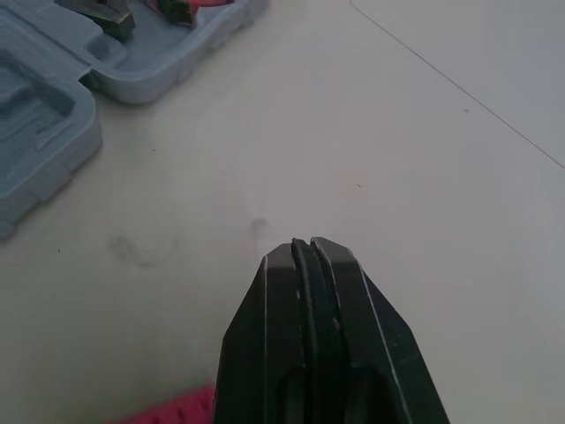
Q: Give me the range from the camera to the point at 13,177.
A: Roughly 0.124 metres
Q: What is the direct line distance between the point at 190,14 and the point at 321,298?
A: Roughly 0.160 metres
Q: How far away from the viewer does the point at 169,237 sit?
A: Roughly 0.141 metres
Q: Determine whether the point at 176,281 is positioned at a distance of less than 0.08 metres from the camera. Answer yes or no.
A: No
